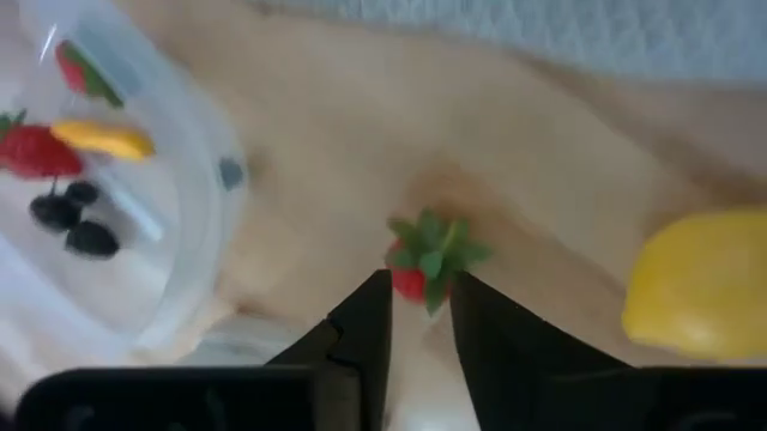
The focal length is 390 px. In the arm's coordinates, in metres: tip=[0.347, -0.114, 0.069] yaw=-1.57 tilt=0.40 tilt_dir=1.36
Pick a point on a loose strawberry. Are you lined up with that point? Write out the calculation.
Loose strawberry: pixel (422, 266)
Going straight down, the gripper lands at: (461, 236)
Gap right in the image ≈ -0.011 m
Gap up in the image ≈ -0.009 m
Image right, in the arm's axes = (cos(yaw), sin(yaw)) = (cos(-1.57), sin(-1.57)) = (0.001, -1.000)
Image up, in the arm's axes = (-sin(yaw), cos(yaw)) = (1.000, 0.001)
Move = gap right × image right + gap up × image up = -0.011 × (0.001, -1.000) + (-0.009) × (1.000, 0.001) = (-0.009, 0.011) m
New position = tip + move = (0.347, -0.114) + (-0.009, 0.011) = (0.338, -0.103) m
Length of the move = √((-0.009)² + 0.011²) = 0.014 m
Lined up (within 0.02 m)? 0.014 < 0.02, so yes
